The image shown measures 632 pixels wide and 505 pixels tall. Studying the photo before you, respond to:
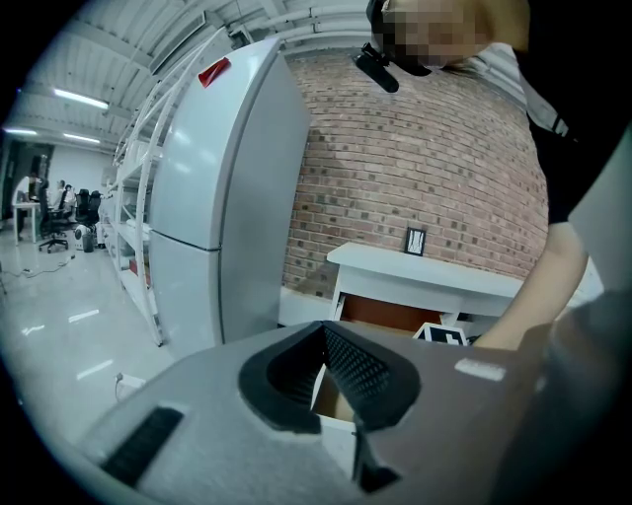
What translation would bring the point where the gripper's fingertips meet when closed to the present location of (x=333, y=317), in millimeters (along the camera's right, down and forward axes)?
(26, 115, 236)

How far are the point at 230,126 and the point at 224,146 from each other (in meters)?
0.07

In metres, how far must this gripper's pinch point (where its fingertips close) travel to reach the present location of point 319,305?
0.86

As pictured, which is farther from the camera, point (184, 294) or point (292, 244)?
point (292, 244)

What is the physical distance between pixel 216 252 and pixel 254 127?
16.96 inches

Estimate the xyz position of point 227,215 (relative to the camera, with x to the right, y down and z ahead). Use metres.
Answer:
(-0.283, -0.104, 0.408)

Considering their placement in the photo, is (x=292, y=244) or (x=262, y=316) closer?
(x=262, y=316)

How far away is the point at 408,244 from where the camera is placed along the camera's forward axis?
2.493 ft

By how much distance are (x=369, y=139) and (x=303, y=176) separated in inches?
18.82

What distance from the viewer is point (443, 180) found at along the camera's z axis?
0.69m

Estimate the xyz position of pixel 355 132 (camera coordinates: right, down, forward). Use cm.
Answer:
(22.5, -74.0, 78.3)

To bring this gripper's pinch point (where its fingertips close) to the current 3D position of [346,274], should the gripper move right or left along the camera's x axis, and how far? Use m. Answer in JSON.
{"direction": "right", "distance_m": 0.054}

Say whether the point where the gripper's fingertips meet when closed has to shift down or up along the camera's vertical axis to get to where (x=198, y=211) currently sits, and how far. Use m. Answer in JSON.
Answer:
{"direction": "up", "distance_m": 0.162}

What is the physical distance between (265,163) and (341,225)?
53.0 centimetres

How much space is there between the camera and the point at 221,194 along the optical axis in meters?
0.36

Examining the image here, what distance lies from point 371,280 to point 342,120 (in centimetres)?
103.3

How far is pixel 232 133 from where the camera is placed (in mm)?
319

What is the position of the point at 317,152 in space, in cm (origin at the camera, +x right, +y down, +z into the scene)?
(-1.3, -62.5, 85.4)

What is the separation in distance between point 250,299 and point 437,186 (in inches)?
46.36

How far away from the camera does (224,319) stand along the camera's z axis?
0.46m

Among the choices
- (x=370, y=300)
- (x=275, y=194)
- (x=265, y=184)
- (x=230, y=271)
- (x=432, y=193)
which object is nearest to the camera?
(x=370, y=300)

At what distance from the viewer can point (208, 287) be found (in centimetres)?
37.5

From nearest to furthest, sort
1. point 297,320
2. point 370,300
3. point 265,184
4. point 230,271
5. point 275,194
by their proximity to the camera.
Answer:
point 370,300 → point 230,271 → point 265,184 → point 275,194 → point 297,320

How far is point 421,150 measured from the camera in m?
0.70

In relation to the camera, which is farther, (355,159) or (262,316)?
(355,159)

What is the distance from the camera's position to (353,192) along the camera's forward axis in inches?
32.77

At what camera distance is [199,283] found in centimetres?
37.7
